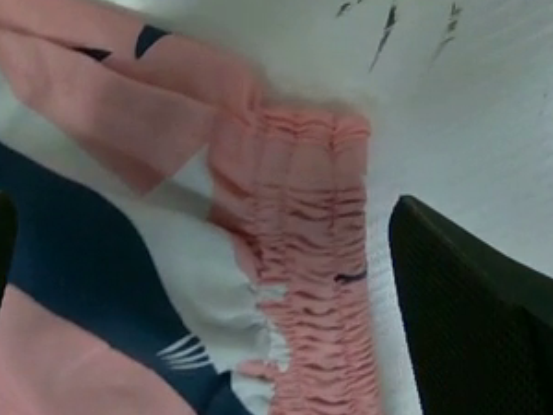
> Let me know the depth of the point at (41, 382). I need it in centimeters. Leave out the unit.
18.7
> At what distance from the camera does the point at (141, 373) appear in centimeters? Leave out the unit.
18.8
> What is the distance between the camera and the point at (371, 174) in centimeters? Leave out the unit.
18.0
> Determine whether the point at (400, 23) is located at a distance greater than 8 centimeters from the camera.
yes
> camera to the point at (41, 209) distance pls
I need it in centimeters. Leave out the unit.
17.4
